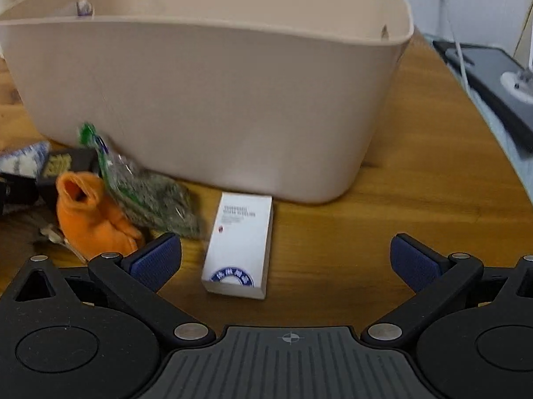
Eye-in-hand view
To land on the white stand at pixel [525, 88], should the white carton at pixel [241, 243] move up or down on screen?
up
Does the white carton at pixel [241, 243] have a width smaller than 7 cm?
yep
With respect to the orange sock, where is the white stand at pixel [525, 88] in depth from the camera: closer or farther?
farther
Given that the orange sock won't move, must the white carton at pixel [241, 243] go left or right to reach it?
left
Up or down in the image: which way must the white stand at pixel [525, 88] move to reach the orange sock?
down
